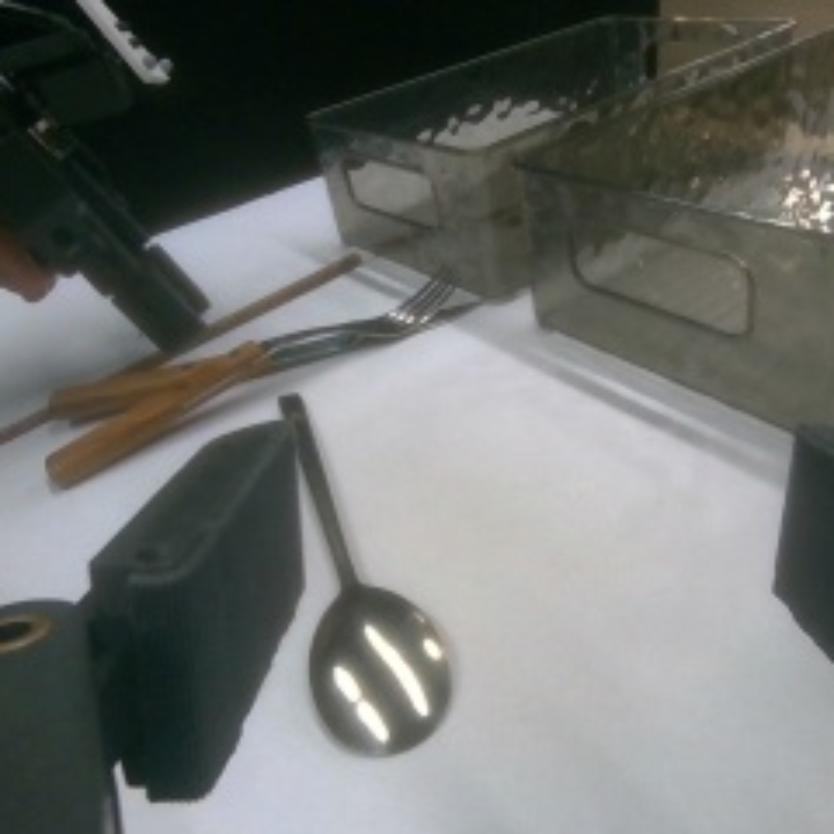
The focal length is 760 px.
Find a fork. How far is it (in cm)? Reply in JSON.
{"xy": [147, 397], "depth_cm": 33.5}
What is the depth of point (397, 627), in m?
0.221
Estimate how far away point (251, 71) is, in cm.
104.7
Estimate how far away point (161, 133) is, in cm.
102.1
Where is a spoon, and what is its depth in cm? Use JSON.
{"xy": [377, 651], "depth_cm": 21.5}
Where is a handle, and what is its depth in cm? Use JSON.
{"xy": [112, 443], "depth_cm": 30.6}
